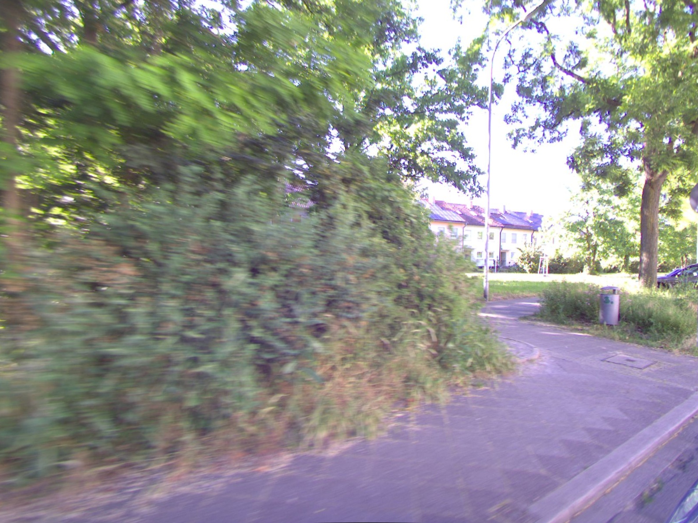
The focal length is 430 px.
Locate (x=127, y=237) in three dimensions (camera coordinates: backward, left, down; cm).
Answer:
(-319, 159, -17)

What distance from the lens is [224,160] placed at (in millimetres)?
5024

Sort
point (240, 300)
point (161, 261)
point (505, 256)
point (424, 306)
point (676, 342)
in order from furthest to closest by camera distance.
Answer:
point (505, 256), point (676, 342), point (424, 306), point (240, 300), point (161, 261)

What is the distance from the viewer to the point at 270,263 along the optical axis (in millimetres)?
3556

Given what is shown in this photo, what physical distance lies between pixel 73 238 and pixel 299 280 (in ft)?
5.32

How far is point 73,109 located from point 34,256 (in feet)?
3.98

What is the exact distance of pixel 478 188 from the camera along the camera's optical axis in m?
22.4

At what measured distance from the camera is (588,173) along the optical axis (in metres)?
11.9

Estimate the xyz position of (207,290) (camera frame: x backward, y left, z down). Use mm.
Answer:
(-3021, 971, 191)

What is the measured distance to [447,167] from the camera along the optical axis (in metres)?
16.1

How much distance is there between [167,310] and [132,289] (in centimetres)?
27

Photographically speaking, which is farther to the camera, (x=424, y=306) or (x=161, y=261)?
(x=424, y=306)

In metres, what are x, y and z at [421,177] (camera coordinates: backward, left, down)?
(-18.64, -3.15, -3.52)

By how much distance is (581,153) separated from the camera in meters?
11.5

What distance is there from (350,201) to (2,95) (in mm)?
3033

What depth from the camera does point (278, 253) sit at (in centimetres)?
347

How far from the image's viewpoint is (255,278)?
11.0ft

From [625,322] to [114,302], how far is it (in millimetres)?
9122

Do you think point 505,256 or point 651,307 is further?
point 505,256

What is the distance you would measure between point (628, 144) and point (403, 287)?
9067 millimetres

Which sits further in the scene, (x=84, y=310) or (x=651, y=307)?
(x=651, y=307)

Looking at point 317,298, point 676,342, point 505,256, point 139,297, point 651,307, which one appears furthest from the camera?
point 505,256

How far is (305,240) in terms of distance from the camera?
362cm
